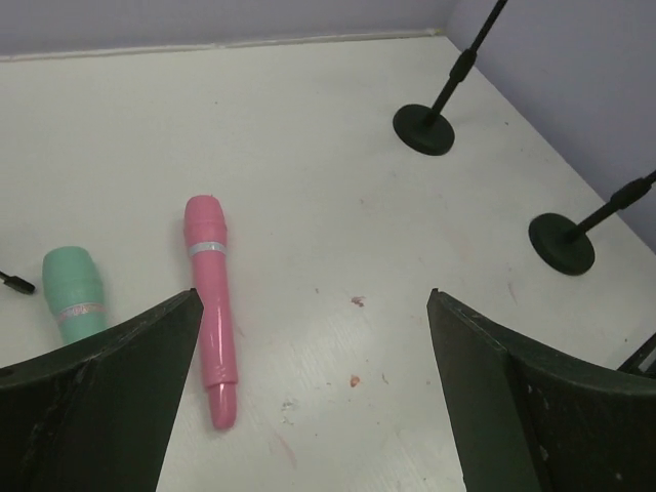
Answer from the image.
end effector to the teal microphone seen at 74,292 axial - 0.111 metres
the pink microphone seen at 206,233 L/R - left
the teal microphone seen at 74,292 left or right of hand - left
